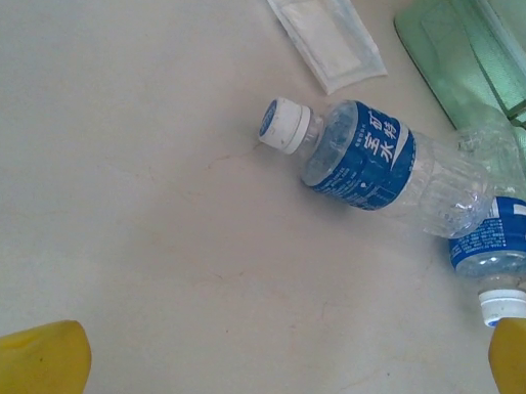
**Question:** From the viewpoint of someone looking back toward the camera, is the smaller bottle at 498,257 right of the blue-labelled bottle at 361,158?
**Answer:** No.

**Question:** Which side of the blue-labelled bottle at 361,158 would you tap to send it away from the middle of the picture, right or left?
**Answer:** Left.

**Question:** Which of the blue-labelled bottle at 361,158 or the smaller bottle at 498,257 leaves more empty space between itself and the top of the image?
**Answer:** The smaller bottle.

